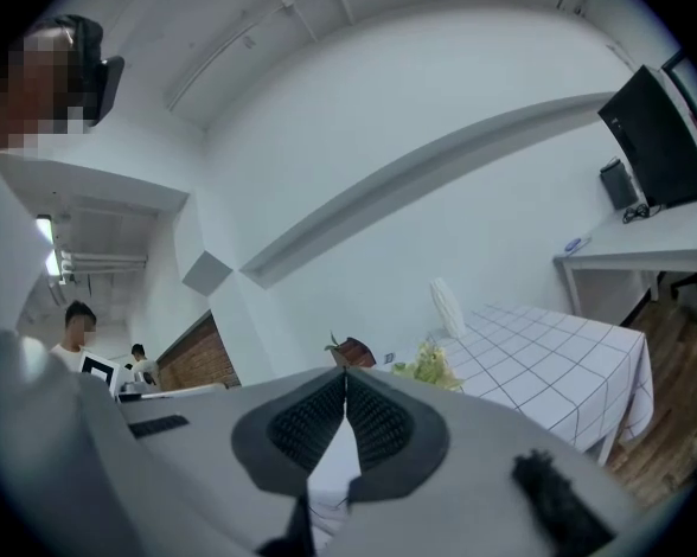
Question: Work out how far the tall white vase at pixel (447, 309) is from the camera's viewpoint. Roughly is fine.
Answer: 0.53 m

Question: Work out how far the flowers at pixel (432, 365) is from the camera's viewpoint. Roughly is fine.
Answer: 0.32 m

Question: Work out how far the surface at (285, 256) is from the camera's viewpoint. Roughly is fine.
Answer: 1.05 m

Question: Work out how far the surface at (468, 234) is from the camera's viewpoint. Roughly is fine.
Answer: 0.73 m

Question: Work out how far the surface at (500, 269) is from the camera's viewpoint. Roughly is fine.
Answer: 0.69 m

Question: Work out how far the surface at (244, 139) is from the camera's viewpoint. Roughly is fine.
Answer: 0.95 m

